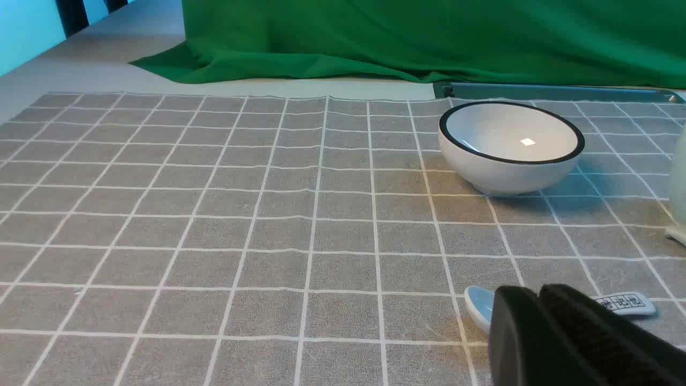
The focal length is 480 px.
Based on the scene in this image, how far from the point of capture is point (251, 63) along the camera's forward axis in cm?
61.6

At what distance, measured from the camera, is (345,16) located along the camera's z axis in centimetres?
60.6

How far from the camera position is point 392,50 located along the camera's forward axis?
2.059 feet

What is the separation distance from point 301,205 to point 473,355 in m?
0.187

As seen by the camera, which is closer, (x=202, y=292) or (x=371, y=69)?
(x=202, y=292)

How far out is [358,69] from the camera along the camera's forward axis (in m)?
0.636

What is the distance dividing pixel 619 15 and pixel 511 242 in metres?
0.392

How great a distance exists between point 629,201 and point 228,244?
0.335 meters

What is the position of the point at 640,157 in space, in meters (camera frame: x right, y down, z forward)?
(0.290, -0.040, 0.477)

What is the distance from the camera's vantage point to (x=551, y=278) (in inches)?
13.27

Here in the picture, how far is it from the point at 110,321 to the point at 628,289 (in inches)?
13.36

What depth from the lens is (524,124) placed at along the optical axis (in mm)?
441

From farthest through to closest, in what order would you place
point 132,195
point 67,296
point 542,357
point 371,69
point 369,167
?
point 371,69 > point 369,167 > point 132,195 > point 67,296 > point 542,357

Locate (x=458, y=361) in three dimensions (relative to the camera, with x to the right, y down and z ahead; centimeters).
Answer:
(6.6, 9.4, 28.0)

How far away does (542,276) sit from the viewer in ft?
1.108

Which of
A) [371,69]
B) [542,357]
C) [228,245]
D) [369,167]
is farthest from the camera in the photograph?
[371,69]

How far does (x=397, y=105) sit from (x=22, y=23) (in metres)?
0.567

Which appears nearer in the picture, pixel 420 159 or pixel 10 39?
pixel 420 159

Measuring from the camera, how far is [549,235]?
0.375 meters

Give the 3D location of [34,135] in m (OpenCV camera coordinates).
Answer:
(-0.319, -0.066, 0.501)

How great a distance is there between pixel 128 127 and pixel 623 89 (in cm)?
59.4

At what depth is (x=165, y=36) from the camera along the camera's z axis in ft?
2.544

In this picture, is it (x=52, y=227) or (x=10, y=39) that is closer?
(x=52, y=227)
